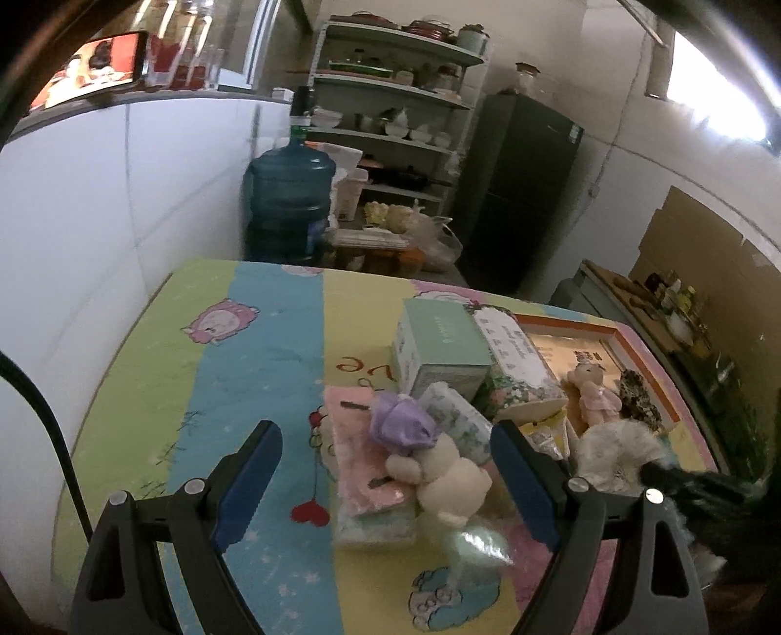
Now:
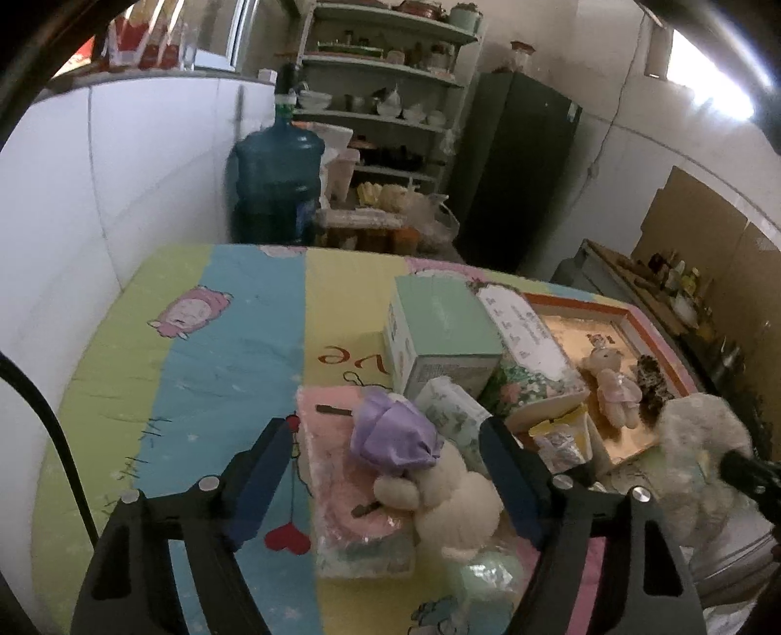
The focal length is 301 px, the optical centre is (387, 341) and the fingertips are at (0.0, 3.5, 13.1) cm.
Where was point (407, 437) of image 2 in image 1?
[413, 424]
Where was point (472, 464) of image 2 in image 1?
[464, 451]
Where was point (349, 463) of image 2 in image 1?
[366, 445]
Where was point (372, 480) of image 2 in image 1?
[384, 458]
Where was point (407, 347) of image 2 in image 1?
[413, 358]
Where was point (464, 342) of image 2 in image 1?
[460, 354]
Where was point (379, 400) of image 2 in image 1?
[390, 397]
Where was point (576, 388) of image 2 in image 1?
[555, 395]
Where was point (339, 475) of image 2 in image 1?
[358, 454]
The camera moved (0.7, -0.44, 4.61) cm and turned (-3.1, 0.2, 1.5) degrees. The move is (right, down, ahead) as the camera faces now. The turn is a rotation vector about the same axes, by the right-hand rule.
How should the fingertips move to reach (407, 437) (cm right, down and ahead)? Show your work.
Match in image 1: (413, 424)
Lens distortion: small
Without the rotation = (413, 424) rotated by (3.1, -0.2, -1.5) degrees = (414, 406)
Disparity in y = 406 − 437 = -31 px
Pixels from centre = 406 − 341 = 65 px
Depth = (focal length × move down − pixels from centre × move ahead) / disparity = (301 × (-0.44) − 65 × 4.61) / (-31) = (-132.44 − 299.65) / (-31) = -432.09 / (-31) = 13.9 cm
Right of the camera ≈ 0.9 cm
Down from the camera ≈ 4.6 cm
Offset = (right, down, depth) − fingertips = (0.9, 4.6, 13.9) − (0.0, 3.5, 13.1) = (0.9, 1.1, 0.8) cm
Between the fingers? maybe
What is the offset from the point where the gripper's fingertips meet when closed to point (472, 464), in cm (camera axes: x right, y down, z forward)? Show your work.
Match in image 1: (464, 451)
Lens distortion: small
Without the rotation = (464, 451) rotated by (3.1, -0.2, -1.5) degrees = (464, 431)
Disparity in y = 431 − 464 = -33 px
Pixels from centre = 431 − 341 = 90 px
Depth = (focal length × move down − pixels from centre × move ahead) / disparity = (301 × (-0.44) − 90 × 4.61) / (-33) = (-132.44 − 414.9) / (-33) = -547.34 / (-33) = 16.6 cm
Right of the camera ≈ 5.1 cm
Down from the camera ≈ 7.4 cm
Offset = (right, down, depth) − fingertips = (5.1, 7.4, 16.6) − (0.0, 3.5, 13.1) = (5.1, 3.9, 3.5) cm
Between the fingers? no
